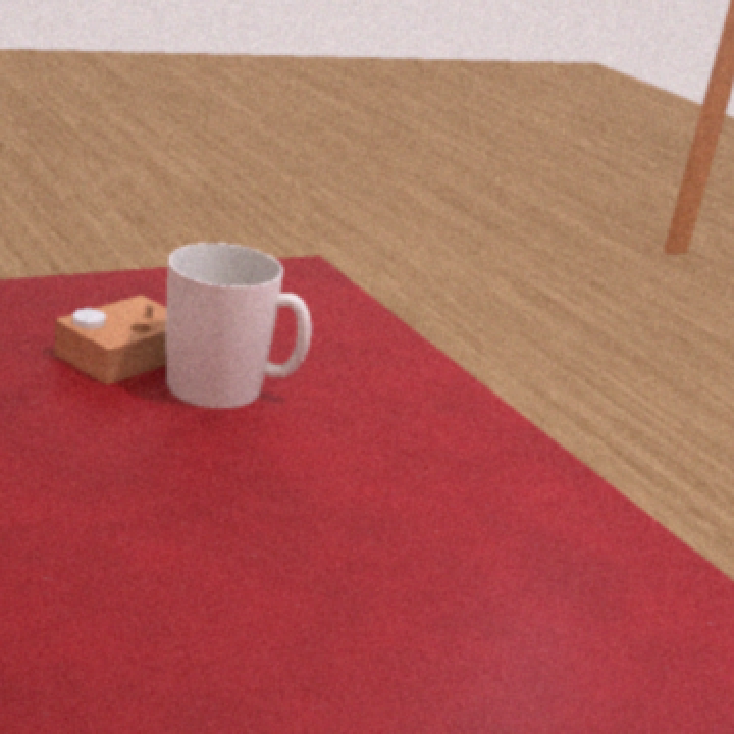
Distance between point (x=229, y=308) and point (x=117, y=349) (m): 0.107
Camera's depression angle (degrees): 26
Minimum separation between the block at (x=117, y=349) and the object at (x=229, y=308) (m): 0.010
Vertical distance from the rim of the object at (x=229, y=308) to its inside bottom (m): 0.098
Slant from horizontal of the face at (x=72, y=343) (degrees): 89
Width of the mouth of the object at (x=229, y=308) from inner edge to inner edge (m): 0.085
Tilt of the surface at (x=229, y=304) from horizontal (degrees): 89
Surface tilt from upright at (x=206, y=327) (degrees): 3
